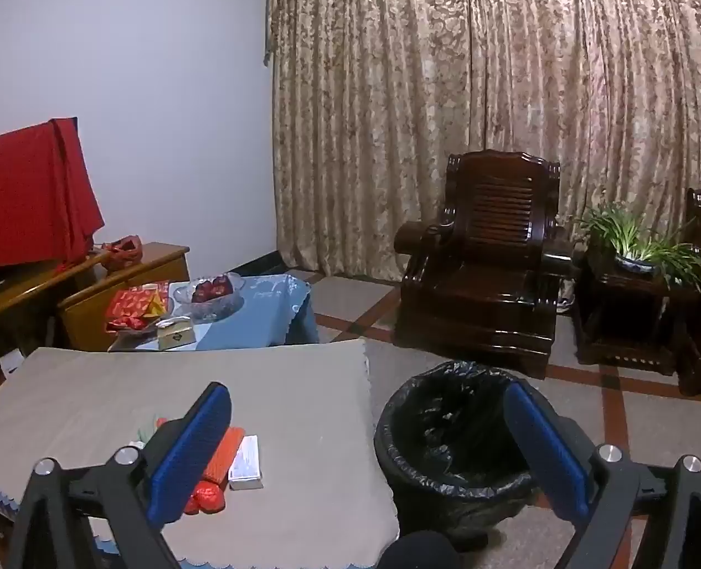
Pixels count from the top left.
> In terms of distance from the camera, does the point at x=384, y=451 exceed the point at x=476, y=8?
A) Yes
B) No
B
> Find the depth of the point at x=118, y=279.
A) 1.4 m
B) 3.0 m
A
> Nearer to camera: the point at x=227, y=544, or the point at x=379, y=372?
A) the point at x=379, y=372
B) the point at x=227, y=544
B
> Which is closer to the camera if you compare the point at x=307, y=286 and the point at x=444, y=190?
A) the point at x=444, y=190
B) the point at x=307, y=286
B
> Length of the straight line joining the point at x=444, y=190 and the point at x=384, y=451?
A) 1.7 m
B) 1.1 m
A
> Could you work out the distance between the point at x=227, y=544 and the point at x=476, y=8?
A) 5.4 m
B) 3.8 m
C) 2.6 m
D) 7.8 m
C
